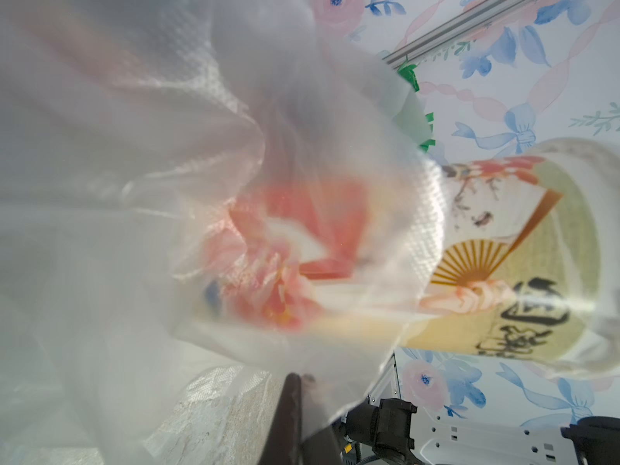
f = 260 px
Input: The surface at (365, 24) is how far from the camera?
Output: 61 cm
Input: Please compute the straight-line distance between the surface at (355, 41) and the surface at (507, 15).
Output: 34 cm
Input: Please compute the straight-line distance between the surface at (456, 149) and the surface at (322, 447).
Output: 75 cm
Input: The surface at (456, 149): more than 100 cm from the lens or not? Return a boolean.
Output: false
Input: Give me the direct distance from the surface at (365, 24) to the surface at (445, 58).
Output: 23 cm
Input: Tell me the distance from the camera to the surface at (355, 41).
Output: 66 cm
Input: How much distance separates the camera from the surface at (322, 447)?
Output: 6 cm
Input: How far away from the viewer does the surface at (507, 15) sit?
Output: 61 cm
